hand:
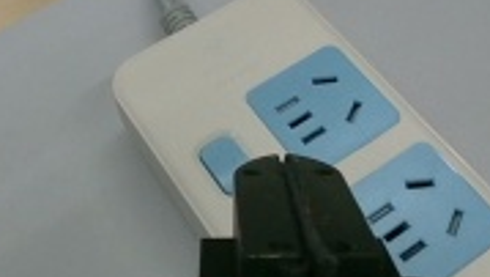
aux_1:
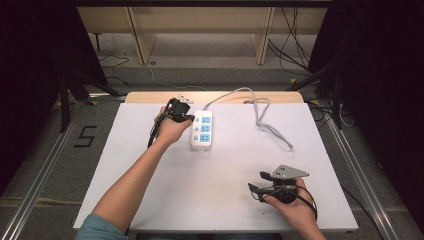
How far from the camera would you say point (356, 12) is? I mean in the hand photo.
234 mm

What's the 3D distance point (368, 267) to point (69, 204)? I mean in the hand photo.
142 mm

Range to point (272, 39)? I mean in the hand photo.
189 mm

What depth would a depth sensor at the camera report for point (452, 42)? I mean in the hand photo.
225 mm

